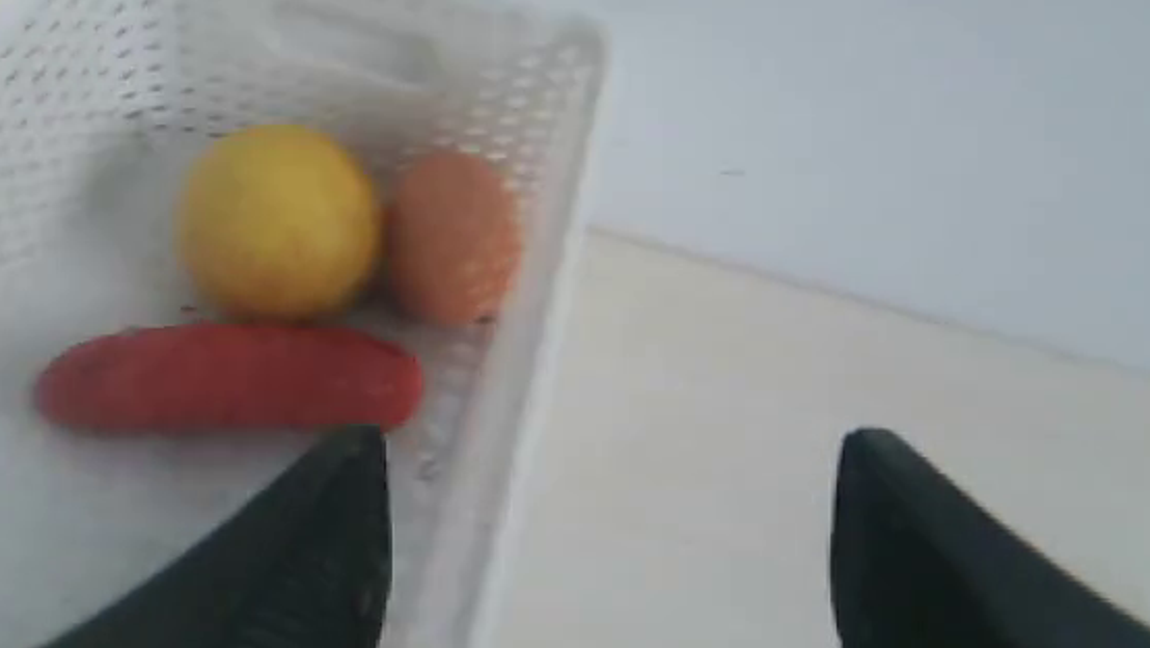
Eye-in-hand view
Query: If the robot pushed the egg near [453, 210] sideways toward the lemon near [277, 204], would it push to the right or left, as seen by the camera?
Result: Left
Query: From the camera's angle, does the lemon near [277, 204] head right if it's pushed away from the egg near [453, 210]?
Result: No
